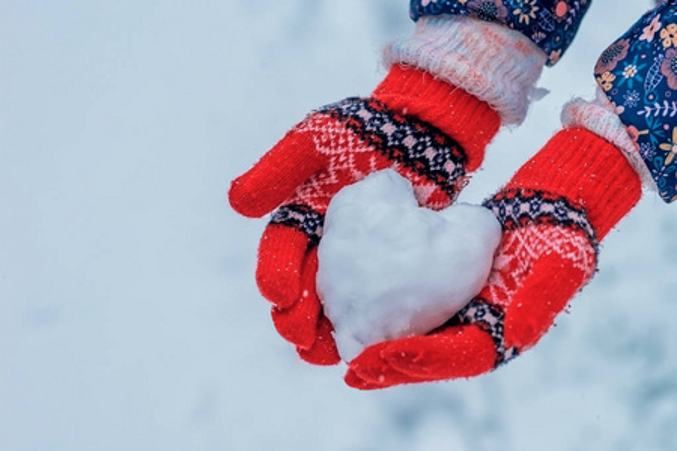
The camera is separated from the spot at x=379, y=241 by 70.8cm.
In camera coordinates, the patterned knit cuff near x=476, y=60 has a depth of 77.9cm.
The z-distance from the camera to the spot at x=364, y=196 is 72.8cm.
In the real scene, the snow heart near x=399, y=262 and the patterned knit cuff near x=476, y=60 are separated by 15.2cm, point to point.
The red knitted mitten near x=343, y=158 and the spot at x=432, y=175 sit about 5.9cm from each other.
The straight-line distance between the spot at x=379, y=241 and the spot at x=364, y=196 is 3.3cm.
